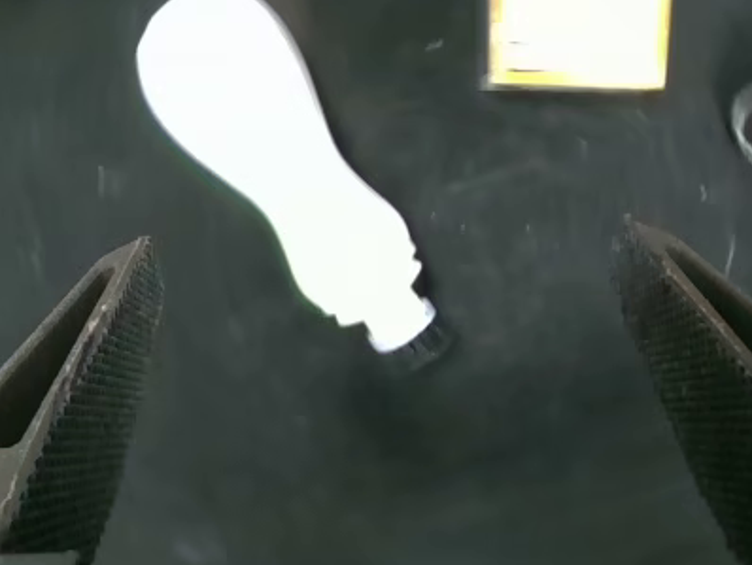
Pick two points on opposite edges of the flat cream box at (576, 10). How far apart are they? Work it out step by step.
Real size: about 6.4 cm
Opposite edges: (489, 10), (670, 12)
Apparent size = sqrt((670 - 489)^2 + (12 - 10)^2) = 181 px
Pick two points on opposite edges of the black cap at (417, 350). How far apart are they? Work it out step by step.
Real size: about 2.7 cm
Opposite edges: (391, 371), (447, 329)
Apparent size = sqrt((447 - 391)^2 + (371 - 329)^2) = 70 px
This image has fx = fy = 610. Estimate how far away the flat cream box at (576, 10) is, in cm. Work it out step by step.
Depth = focal length * real size / apparent size = 610 * 6.4 / 181 = 21.6 cm
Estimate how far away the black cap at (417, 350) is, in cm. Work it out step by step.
Depth = focal length * real size / apparent size = 610 * 2.7 / 70 = 23.5 cm
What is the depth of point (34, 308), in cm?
23.4
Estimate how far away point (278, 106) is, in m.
0.21
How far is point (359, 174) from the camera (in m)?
0.23
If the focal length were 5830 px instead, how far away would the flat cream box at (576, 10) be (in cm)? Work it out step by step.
Depth = focal length * real size / apparent size = 5830 * 6.4 / 181 = 206.1 cm
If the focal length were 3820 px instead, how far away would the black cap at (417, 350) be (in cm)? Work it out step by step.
Depth = focal length * real size / apparent size = 3820 * 2.7 / 70 = 147.3 cm
